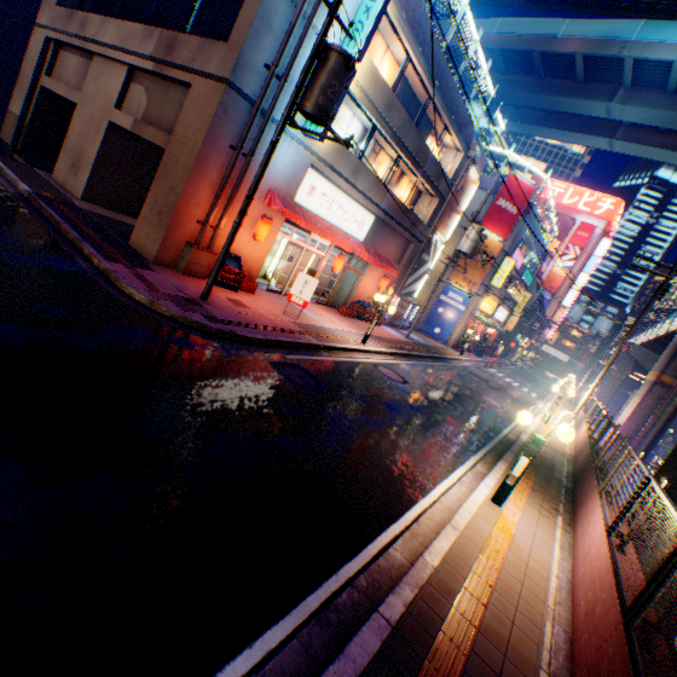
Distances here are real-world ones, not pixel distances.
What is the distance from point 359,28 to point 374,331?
12.9 meters

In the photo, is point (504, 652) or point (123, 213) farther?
point (123, 213)

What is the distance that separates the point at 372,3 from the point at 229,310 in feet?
36.3

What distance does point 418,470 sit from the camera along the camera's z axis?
8.25 meters

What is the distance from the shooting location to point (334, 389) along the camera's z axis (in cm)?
1022

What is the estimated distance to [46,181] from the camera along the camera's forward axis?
600 inches

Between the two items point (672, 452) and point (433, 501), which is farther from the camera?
point (672, 452)

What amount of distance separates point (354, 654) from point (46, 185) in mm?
18089

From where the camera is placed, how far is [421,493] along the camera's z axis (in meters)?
7.39

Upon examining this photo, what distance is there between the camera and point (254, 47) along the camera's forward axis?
35.4 ft

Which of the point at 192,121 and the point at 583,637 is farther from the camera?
the point at 192,121

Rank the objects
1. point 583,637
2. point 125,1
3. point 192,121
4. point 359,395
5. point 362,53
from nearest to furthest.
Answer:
point 583,637 < point 359,395 < point 192,121 < point 362,53 < point 125,1

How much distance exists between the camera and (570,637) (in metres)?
5.24

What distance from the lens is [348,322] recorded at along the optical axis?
771 inches

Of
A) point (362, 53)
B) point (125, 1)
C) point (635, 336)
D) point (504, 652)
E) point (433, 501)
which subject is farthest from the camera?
point (635, 336)

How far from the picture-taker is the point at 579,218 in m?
70.0

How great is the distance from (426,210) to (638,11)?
20227 mm

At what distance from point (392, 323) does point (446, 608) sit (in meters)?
22.0

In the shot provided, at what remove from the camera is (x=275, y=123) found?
12548mm

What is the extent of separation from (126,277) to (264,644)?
8.81 meters

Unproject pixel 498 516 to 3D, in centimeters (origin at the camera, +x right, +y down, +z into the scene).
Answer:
(310, 343, 759)

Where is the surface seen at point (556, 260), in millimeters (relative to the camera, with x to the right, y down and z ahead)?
(40266, -14486, 70687)

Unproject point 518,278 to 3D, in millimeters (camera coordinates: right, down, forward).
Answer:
(17845, -6003, 38148)
